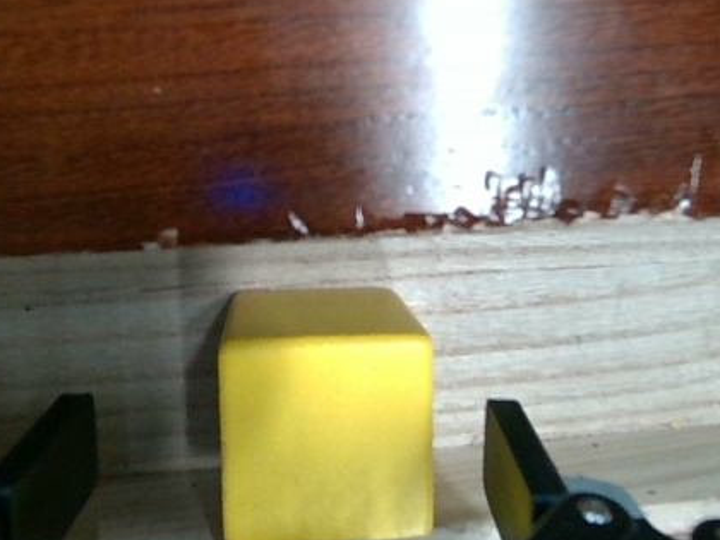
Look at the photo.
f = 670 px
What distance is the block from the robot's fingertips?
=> 0.016 m
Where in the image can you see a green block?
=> I can't answer that: there isn't a green block in the photo.
